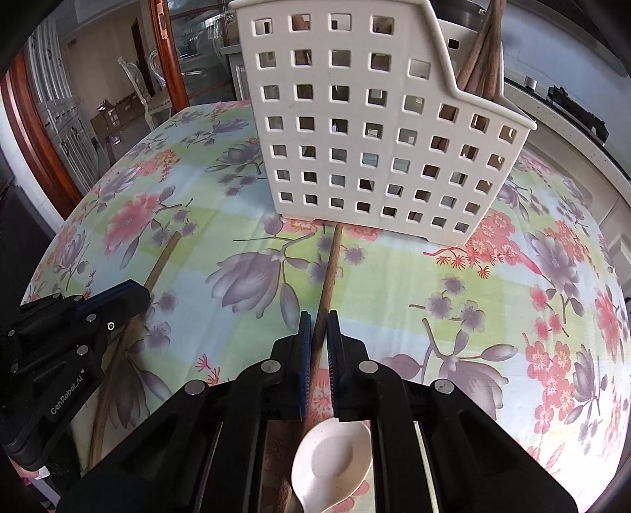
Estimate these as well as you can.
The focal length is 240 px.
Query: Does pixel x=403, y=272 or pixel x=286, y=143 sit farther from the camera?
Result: Pixel x=403, y=272, I'd say.
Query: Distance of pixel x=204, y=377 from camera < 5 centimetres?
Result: no
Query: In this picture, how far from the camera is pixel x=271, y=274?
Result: Somewhere near 15.2 centimetres.
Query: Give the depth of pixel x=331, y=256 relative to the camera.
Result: Looks like 15.7 centimetres.
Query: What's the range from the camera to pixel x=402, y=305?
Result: Estimated at 13.8 centimetres.
